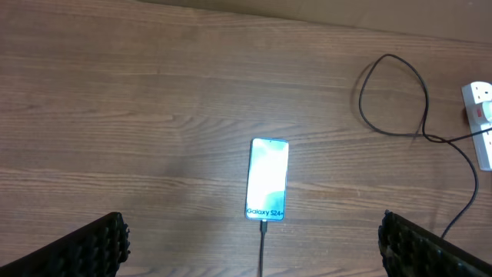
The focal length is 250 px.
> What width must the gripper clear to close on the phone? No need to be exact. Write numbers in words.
seven centimetres
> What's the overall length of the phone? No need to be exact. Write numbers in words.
sixteen centimetres
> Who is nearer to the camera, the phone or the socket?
the phone
